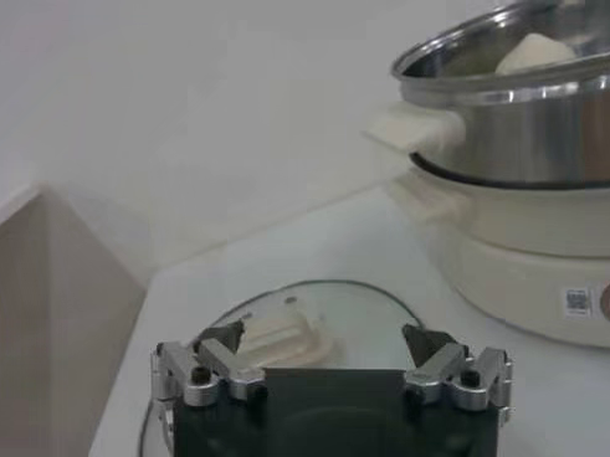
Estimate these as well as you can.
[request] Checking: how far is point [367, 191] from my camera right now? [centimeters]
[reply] About 66.5 centimeters from the camera.
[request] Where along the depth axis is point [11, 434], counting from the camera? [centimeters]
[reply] Looks like 81.3 centimeters.
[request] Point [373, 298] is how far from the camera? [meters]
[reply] The depth is 0.450 meters.
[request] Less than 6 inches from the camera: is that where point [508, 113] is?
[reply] No.
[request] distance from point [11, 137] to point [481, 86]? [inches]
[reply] Around 24.1 inches.
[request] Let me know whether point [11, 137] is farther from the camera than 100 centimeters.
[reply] No.
